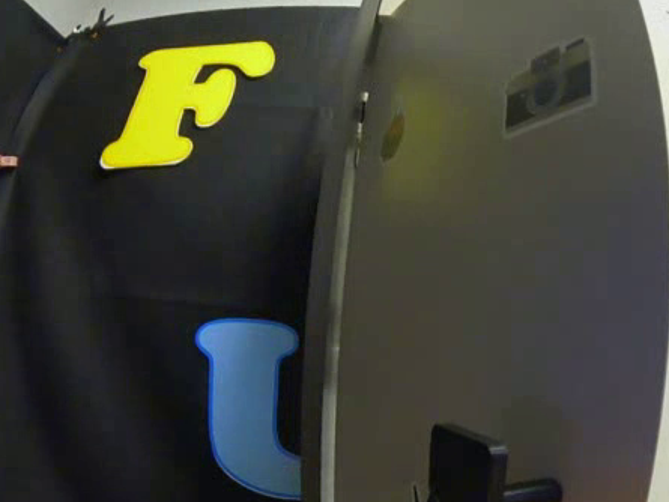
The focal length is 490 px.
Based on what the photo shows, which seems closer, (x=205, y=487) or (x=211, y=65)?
(x=205, y=487)

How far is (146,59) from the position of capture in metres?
0.284

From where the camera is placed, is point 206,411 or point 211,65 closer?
point 206,411

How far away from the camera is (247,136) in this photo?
0.263 metres

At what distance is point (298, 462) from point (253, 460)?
0.024 m

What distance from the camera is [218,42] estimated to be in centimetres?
28.5

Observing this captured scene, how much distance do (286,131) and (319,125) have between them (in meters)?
0.018

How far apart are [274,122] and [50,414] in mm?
220

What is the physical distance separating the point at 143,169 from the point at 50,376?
0.138 m

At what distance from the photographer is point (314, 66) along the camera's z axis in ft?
0.908

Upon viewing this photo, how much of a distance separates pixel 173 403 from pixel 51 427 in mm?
82

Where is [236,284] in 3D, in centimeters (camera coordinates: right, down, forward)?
(-5.0, 1.8, 24.2)

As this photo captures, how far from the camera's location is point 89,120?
270 millimetres

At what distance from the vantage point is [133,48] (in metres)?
0.288

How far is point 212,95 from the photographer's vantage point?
27.1 centimetres

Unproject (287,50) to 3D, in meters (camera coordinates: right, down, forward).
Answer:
(-0.035, -0.145, 0.281)

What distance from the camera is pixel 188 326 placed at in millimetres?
237

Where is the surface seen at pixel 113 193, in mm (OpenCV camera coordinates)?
(-127, -44, 256)

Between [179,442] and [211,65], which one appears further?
[211,65]

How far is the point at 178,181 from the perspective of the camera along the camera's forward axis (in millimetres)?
257

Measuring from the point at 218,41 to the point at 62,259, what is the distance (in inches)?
6.93
